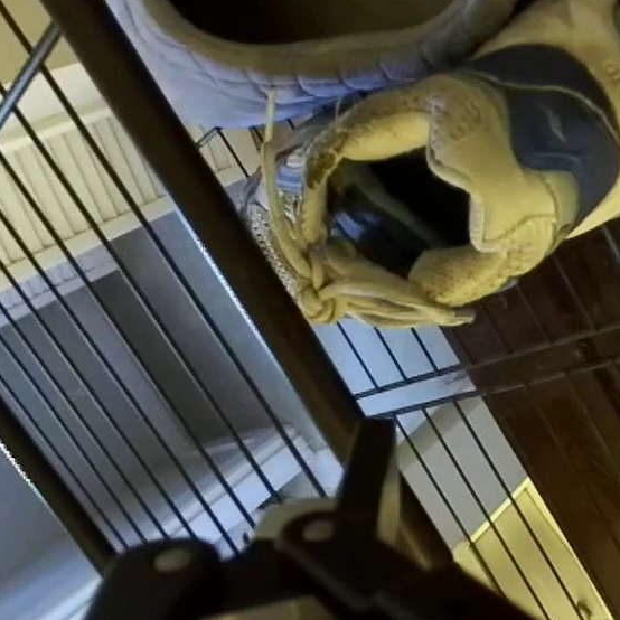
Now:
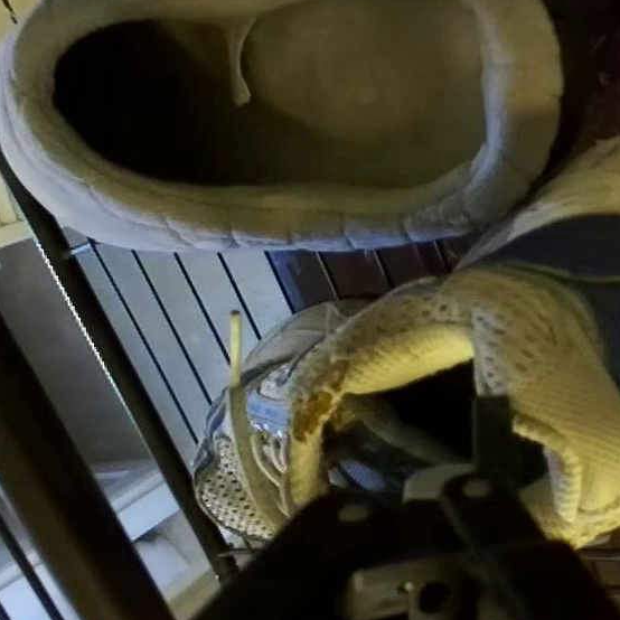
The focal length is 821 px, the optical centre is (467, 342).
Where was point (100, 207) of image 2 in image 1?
[200, 71]
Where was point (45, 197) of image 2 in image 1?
[159, 74]
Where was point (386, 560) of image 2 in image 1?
on the gripper
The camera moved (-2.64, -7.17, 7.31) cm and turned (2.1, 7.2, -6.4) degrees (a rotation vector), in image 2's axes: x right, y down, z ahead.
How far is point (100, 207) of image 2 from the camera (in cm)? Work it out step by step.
In image 1: (200, 71)
Lens distortion: small
Corrected for the turn = (200, 71) rotated by (-2.1, -7.2, 6.4) degrees = (117, 57)
Disparity in y = 57 - 207 = -150 px
Pixels from centre = 57 - 342 = -285 px
Depth = (focal length * move down - pixels from centre * move ahead) / disparity = (821 * (-7.17) - (-285) * 7.31) / (-150) = (-5886.57 - (-2083.35)) / (-150) = -3803.22 / (-150) = 25.4 cm
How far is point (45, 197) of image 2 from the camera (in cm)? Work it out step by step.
In image 1: (159, 74)
Lens distortion: small
Corrected for the turn = (159, 74) rotated by (-2.1, -7.2, 6.4) degrees = (72, 53)
Disparity in y = 53 - 197 = -144 px
Pixels from centre = 53 - 342 = -289 px
Depth = (focal length * move down - pixels from centre * move ahead) / disparity = (821 * (-7.17) - (-289) * 7.31) / (-144) = (-5886.57 - (-2112.59)) / (-144) = -3773.98 / (-144) = 26.2 cm
